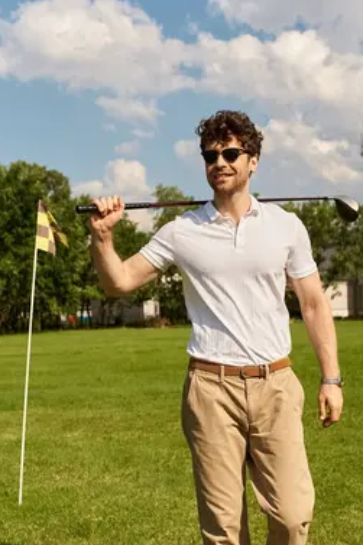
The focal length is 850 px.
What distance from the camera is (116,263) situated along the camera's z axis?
14.4 ft

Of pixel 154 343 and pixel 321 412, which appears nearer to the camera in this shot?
pixel 321 412

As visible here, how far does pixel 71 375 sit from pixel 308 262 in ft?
63.3

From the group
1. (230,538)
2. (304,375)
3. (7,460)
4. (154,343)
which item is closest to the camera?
(230,538)

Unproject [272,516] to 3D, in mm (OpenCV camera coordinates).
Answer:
(464, 1244, 4325)

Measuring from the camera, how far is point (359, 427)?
1295 cm

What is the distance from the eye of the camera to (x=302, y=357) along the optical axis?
86.7 feet

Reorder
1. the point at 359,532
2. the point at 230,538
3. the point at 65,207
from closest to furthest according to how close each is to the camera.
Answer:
the point at 230,538, the point at 359,532, the point at 65,207

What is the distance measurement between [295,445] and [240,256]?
3.30ft

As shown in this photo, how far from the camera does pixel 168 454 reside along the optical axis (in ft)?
35.5

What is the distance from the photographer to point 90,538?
23.3 feet

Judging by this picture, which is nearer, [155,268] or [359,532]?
[155,268]

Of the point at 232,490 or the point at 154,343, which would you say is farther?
the point at 154,343

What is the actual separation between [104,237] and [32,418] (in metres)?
10.8

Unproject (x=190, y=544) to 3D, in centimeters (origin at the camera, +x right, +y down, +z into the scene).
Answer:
(7, 221, 688)

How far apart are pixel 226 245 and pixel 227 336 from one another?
1.51 feet

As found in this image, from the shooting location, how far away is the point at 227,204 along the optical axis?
4.41 meters

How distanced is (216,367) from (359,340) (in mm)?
32763

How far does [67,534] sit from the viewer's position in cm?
727

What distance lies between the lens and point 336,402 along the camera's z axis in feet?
15.2

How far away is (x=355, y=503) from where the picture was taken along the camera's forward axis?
8138 mm

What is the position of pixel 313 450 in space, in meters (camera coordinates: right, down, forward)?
(1.71, 2.31, 11.05)

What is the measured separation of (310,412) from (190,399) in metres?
10.6
